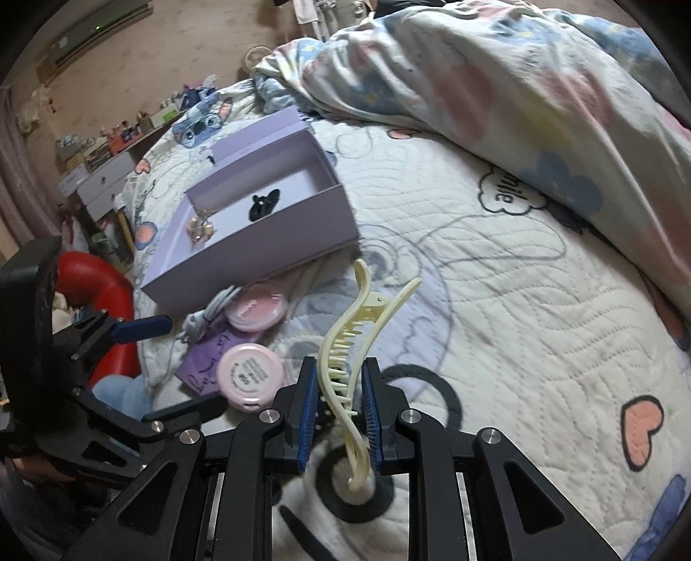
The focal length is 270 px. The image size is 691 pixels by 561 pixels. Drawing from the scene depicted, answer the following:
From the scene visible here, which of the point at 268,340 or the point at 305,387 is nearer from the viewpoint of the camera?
the point at 305,387

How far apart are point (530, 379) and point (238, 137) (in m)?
0.669

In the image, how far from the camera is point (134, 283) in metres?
0.318

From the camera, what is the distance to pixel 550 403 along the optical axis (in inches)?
4.91

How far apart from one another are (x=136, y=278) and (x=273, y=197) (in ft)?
0.813

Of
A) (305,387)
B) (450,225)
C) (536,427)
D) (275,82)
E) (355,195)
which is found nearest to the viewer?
(305,387)

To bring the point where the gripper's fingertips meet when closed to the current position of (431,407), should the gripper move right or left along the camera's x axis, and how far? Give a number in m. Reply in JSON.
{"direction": "right", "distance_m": 0.056}

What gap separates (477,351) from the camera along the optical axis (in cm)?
16.7

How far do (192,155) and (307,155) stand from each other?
474 millimetres

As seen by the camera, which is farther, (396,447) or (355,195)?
(355,195)

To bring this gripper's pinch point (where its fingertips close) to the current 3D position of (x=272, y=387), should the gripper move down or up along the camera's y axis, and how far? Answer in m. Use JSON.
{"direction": "down", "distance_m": 0.027}

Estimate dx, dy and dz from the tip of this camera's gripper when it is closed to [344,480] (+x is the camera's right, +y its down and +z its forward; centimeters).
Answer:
(0.1, 7.5, 0.3)

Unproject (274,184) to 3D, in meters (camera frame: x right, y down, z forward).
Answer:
(-0.098, -0.163, 0.361)

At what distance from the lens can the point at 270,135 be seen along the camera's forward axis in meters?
0.493

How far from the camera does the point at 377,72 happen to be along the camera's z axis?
0.362 meters

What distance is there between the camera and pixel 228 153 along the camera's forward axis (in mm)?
511

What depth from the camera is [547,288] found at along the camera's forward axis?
171 mm

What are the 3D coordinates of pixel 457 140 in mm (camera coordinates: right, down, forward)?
(162, -215, 300)

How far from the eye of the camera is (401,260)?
0.228 meters

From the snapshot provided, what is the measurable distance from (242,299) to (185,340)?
0.215ft

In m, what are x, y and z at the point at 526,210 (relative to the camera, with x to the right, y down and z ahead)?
(0.195, -0.089, 0.219)

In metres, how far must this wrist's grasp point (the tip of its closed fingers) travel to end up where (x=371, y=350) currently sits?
0.059

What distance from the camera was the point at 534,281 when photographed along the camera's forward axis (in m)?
0.178

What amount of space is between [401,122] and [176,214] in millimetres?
394

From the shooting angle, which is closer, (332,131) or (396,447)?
(396,447)

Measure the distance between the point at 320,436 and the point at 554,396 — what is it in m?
0.162

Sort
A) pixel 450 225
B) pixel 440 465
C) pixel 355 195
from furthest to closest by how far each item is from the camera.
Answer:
1. pixel 355 195
2. pixel 450 225
3. pixel 440 465
